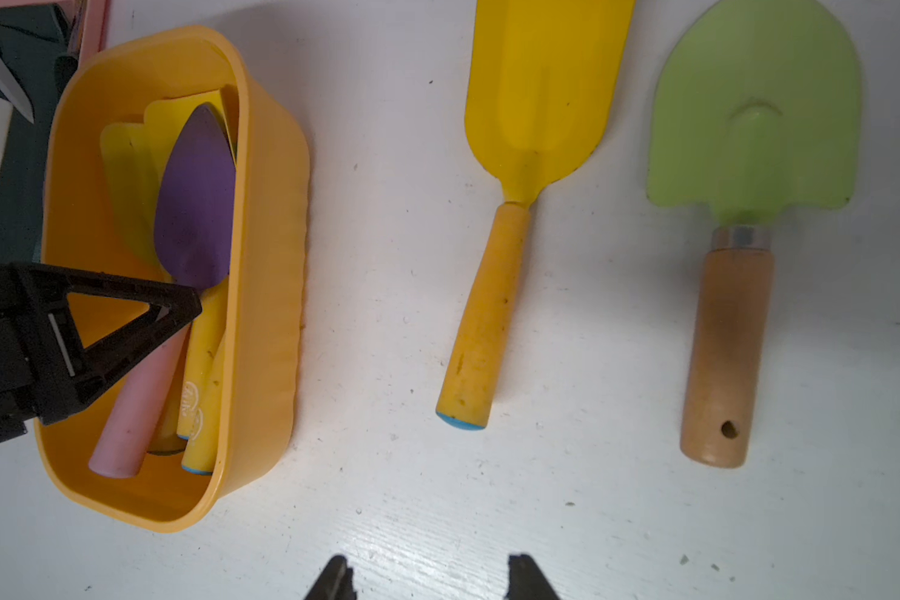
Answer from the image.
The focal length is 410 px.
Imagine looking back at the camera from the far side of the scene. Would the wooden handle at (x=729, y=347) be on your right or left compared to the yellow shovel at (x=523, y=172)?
Left.

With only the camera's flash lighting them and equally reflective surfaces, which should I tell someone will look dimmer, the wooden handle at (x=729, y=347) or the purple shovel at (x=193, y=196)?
The purple shovel.

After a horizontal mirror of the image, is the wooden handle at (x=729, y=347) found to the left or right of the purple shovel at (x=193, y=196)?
Left.

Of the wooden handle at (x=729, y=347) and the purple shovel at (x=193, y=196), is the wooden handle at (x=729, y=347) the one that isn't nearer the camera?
No.

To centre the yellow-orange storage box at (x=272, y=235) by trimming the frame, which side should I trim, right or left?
Right.

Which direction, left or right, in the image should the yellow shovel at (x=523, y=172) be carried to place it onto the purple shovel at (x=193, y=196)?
Left.

